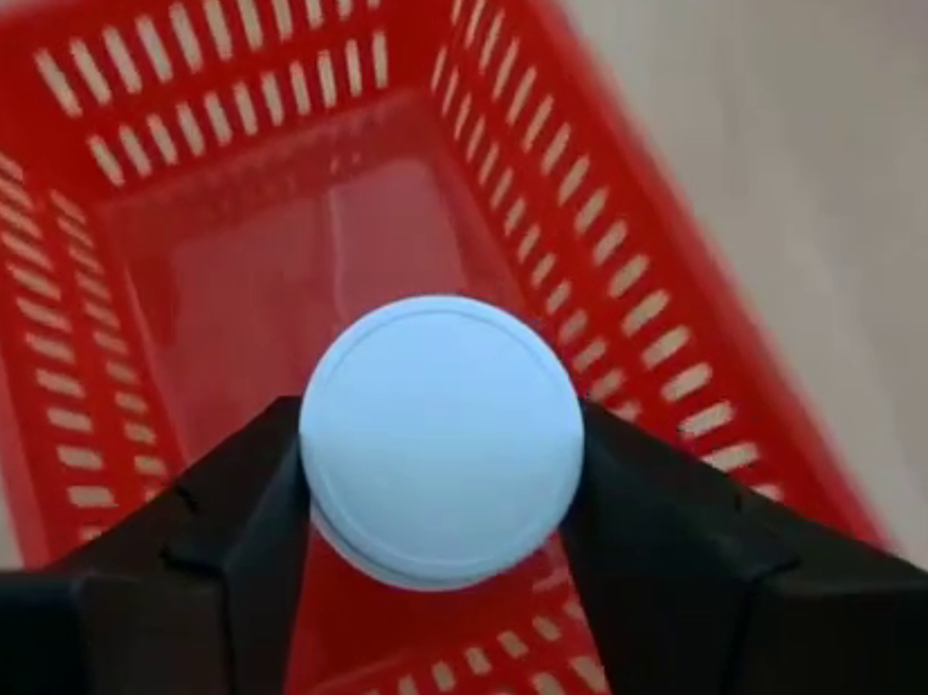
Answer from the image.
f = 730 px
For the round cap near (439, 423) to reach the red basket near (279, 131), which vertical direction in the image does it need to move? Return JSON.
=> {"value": "up"}
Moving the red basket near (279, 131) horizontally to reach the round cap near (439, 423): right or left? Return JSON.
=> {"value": "right"}
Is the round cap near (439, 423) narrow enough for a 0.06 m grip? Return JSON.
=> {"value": true}
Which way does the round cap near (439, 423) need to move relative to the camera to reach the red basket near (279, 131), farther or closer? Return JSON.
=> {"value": "farther"}
